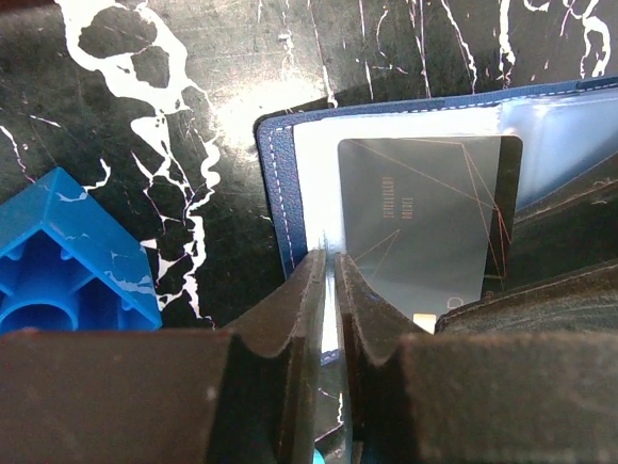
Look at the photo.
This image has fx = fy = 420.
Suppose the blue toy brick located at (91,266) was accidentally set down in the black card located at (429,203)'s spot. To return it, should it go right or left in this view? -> Left.
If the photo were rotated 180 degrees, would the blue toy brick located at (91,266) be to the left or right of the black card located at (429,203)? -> Right.
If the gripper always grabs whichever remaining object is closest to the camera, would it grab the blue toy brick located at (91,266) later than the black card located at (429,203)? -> No.
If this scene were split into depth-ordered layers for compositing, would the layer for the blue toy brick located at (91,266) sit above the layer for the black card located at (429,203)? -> Yes.
